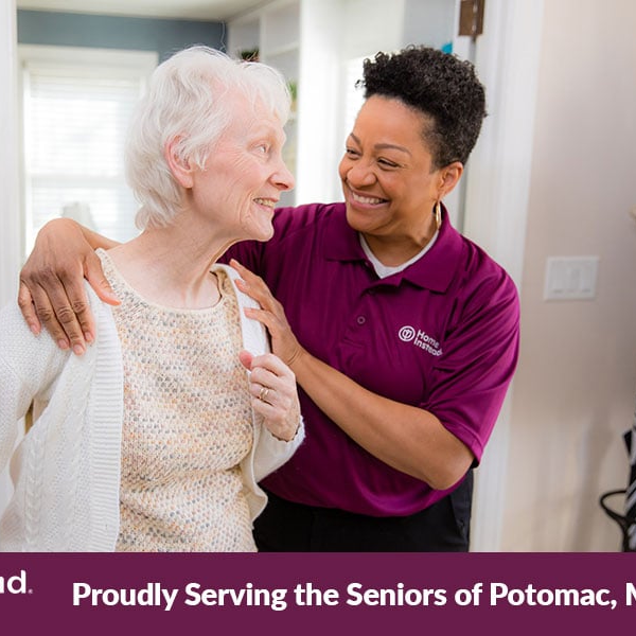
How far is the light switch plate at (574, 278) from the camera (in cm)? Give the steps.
Edges: (544, 277), (597, 277)
True size ≈ 14.1 cm
Size in the image = 597 − 544 = 53 px
Focal length ≈ 740 px
Distance = focal length × true size ÷ size in the image = 740 × 14.1 ÷ 53 = 196.9 cm
